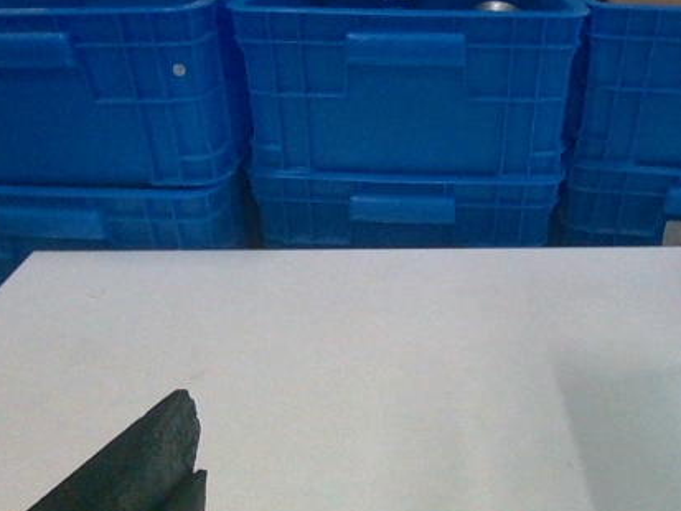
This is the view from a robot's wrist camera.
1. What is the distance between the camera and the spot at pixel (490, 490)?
37.9 cm from the camera.
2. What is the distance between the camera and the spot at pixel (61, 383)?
49.3 cm from the camera.
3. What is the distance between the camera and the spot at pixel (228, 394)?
46.9 cm from the camera.
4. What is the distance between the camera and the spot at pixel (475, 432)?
41.9 cm from the camera.
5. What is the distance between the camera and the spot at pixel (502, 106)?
59.1 cm from the camera.
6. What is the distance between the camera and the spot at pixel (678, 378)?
44.5 cm from the camera.
